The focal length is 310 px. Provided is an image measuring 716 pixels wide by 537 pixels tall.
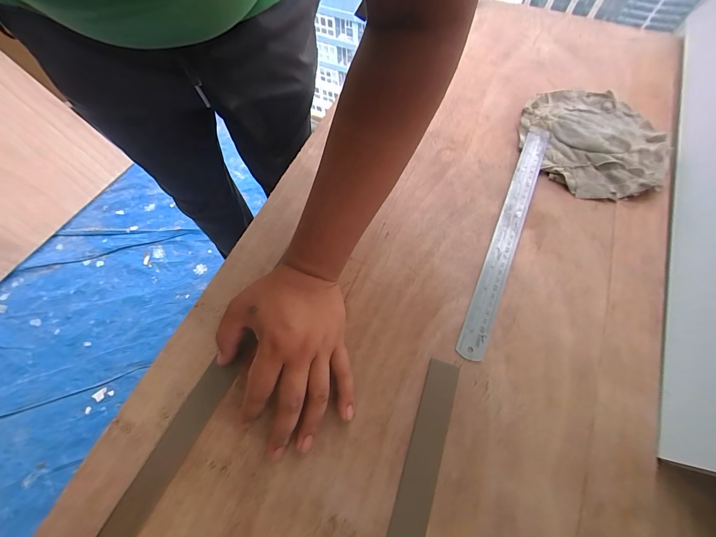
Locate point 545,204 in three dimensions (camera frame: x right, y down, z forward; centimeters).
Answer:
(22.6, -7.7, 37.5)

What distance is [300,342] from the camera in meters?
0.261

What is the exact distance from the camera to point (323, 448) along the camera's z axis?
10.84 inches

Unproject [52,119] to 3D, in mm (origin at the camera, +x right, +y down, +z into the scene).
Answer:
(-1039, -507, 1057)

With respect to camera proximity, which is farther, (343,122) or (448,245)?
(448,245)

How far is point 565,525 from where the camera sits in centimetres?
25.1

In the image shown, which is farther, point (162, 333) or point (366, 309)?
point (162, 333)

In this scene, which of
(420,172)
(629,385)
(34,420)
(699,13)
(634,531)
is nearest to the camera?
(634,531)

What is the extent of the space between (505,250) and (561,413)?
0.166 meters

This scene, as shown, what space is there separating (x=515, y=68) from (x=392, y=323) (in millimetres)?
460

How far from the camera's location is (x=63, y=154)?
1.082 meters

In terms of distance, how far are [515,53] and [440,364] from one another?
1.714 feet

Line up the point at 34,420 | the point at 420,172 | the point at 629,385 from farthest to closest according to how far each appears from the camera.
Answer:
1. the point at 34,420
2. the point at 420,172
3. the point at 629,385

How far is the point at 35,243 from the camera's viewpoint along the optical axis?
1044 mm

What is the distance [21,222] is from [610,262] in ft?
5.087

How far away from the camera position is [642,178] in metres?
0.369

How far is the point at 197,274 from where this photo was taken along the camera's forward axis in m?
1.021

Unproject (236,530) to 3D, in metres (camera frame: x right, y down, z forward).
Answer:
(-0.099, 0.212, 0.252)

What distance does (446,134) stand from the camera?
432 mm

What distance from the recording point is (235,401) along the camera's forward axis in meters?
0.292

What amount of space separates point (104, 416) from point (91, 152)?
916 mm

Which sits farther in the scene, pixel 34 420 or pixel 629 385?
pixel 34 420

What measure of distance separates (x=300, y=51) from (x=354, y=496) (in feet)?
1.745
